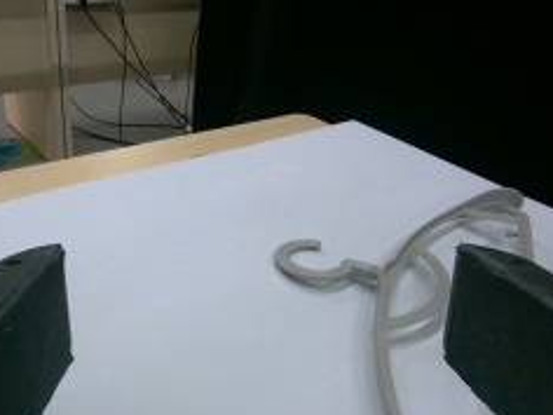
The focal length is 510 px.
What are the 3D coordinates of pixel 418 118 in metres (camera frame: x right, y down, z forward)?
(0.324, -0.205, 1.239)

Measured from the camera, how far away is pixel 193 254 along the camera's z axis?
0.416 meters

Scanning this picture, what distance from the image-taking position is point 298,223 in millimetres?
488

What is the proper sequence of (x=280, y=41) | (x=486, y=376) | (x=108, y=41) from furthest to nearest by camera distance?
(x=108, y=41) > (x=280, y=41) > (x=486, y=376)

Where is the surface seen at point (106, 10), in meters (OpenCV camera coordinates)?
(-0.567, -0.655, 1.672)

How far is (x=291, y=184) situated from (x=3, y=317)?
1.617ft

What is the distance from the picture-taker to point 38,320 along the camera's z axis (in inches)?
3.18

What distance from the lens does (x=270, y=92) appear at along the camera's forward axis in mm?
1615

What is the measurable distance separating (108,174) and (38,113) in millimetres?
1527

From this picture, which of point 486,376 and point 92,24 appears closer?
point 486,376

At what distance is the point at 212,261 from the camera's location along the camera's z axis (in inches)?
16.23

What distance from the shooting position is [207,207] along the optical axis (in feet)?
1.594

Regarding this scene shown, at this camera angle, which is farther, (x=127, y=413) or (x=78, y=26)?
(x=78, y=26)

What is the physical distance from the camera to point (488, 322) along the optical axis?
9.3 centimetres

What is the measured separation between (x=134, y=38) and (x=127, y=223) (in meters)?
1.532

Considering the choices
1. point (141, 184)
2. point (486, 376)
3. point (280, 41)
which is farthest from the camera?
point (280, 41)

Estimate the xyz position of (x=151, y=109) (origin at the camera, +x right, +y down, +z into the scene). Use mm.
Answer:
(-539, -420, 2155)

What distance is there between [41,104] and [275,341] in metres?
1.787

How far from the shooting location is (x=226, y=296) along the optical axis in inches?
14.82

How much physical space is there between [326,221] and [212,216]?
0.364 feet

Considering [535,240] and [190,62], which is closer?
[535,240]

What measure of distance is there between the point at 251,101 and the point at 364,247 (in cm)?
123.4

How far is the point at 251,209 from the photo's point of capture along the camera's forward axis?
0.496m
